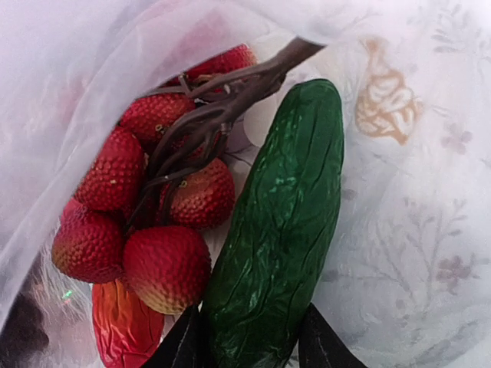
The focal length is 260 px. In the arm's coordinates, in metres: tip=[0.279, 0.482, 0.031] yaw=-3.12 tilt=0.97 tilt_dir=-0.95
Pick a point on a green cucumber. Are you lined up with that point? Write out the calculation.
Green cucumber: pixel (268, 267)
Where the gripper would land, going straight down: (250, 316)
Error right in the picture ≈ 0.021 m
Error up in the picture ≈ 0.020 m
Picture right, in the arm's axes = (cos(yaw), sin(yaw)) = (cos(-3.12), sin(-3.12)) = (-1.000, -0.022)
Picture up, in the arm's axes = (-sin(yaw), cos(yaw)) = (0.022, -1.000)
Move = error right × picture right + error up × picture up = 0.021 × (-1.000, -0.022) + 0.020 × (0.022, -1.000) = (-0.021, -0.020) m
New position = tip + move = (0.279, 0.482) + (-0.021, -0.020) = (0.258, 0.462) m
Distance to move = √((-0.021)² + (-0.020)²) = 0.029 m
Lined up (within 0.02 m)? 0.029 ≥ 0.02, so no
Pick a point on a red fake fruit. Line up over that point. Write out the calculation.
Red fake fruit: pixel (166, 258)
Where the gripper would land, going straight down: (250, 316)
Error right in the picture ≈ -0.019 m
Error up in the picture ≈ 0.022 m
Picture right, in the arm's axes = (cos(yaw), sin(yaw)) = (cos(-3.12), sin(-3.12)) = (-1.000, -0.022)
Picture up, in the arm's axes = (-sin(yaw), cos(yaw)) = (0.022, -1.000)
Move = error right × picture right + error up × picture up = -0.019 × (-1.000, -0.022) + 0.022 × (0.022, -1.000) = (0.019, -0.022) m
New position = tip + move = (0.279, 0.482) + (0.019, -0.022) = (0.298, 0.460) m
Distance to move = √(0.019² + (-0.022)²) = 0.029 m
Lined up to begin with (within 0.02 m)? 0.029 ≥ 0.02, so no
